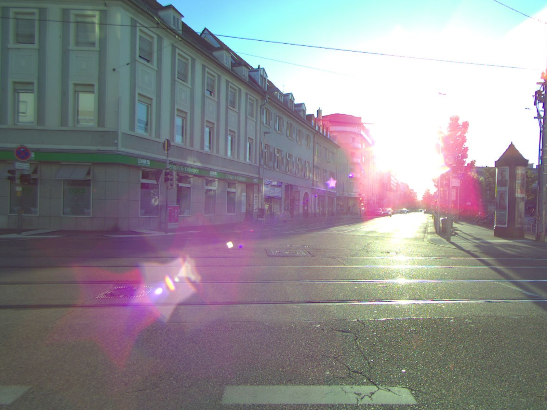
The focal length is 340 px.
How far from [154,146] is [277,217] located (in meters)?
17.5

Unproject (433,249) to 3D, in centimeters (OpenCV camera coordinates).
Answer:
(519, 137, 1062)

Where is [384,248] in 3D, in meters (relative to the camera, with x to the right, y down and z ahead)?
(3.57, 1.35, 10.63)

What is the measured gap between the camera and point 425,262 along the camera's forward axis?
26.3 feet

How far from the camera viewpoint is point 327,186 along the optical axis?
51673 mm

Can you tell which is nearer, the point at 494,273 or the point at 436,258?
the point at 494,273

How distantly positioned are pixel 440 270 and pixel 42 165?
1835 centimetres

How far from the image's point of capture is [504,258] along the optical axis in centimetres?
908

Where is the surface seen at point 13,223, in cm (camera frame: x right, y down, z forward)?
(-1279, 87, 1730)

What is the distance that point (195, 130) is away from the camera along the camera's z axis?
74.6ft

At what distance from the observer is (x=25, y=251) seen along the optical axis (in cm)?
897

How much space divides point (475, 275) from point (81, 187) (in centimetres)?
1739

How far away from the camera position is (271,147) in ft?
110

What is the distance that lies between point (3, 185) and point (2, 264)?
1293 cm

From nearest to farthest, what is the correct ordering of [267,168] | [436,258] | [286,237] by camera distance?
[436,258] → [286,237] → [267,168]

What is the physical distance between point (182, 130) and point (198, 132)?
1.39 m

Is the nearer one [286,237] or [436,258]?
[436,258]

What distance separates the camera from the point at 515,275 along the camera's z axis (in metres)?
6.66

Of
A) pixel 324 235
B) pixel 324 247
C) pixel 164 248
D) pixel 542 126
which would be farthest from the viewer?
pixel 542 126

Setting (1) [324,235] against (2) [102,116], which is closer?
(1) [324,235]

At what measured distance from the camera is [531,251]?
1049 centimetres

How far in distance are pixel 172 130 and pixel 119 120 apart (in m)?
3.75

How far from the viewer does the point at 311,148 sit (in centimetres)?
4463
